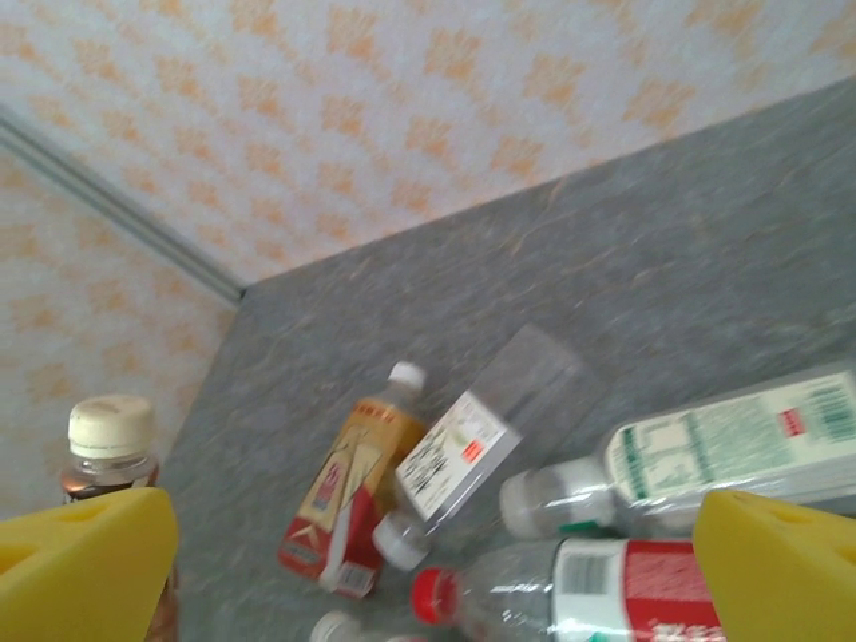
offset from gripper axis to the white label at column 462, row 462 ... Right by 0.02m; down by 0.17m
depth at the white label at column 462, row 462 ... 0.36m
